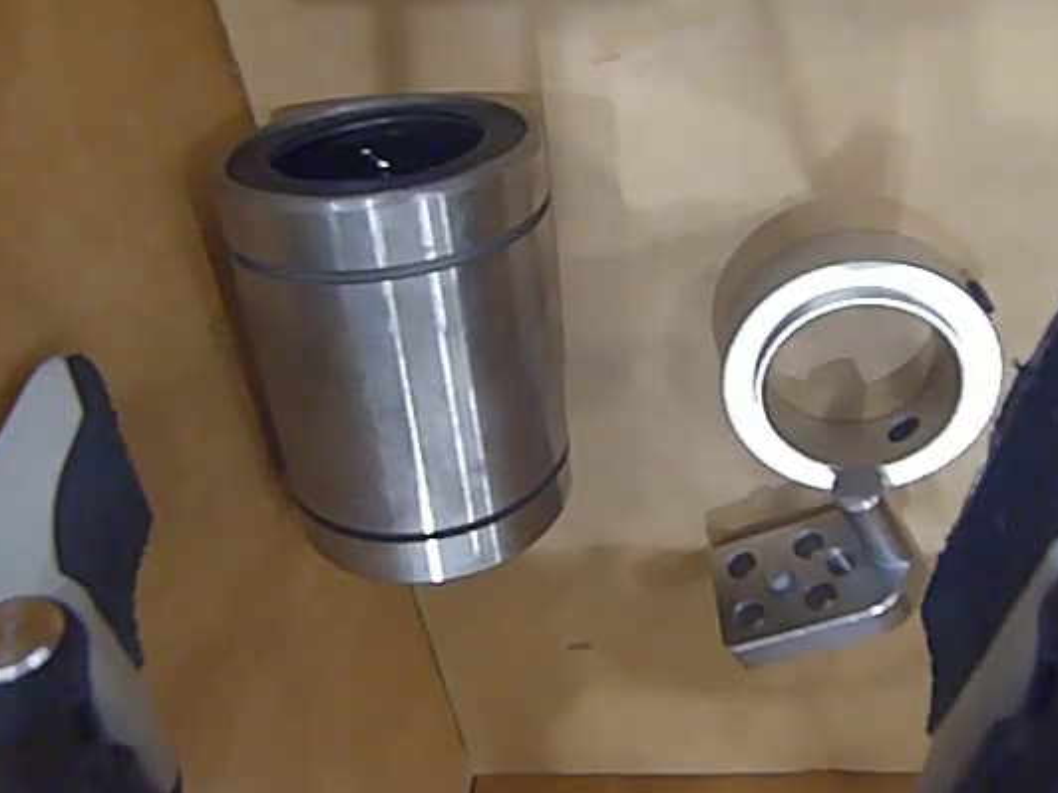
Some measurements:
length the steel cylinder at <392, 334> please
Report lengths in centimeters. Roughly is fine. Around 8 centimeters, longest side.
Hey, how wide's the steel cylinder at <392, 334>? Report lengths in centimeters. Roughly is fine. It's about 5 centimeters across.
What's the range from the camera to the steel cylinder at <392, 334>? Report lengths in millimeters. The steel cylinder at <392, 334> sits about 134 millimeters away.
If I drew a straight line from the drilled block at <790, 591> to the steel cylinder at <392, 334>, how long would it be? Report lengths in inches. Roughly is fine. Somewhere around 4 inches.
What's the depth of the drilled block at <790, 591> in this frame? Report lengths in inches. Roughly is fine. Estimated at 8 inches.
